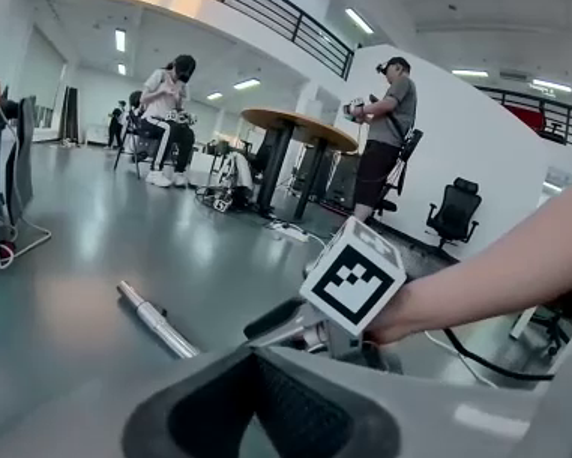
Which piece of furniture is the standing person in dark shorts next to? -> A tall table with a wooden top
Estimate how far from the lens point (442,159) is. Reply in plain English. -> Point (442,159) sits about 324cm away.
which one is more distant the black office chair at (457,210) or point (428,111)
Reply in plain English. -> It's point (428,111).
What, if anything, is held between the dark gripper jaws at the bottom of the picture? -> Nothing that can be seen
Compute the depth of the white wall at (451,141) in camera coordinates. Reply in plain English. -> About 315cm from the camera.
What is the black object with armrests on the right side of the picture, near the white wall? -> An office chair
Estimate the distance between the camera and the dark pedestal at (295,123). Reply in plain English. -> I'd estimate 158cm.
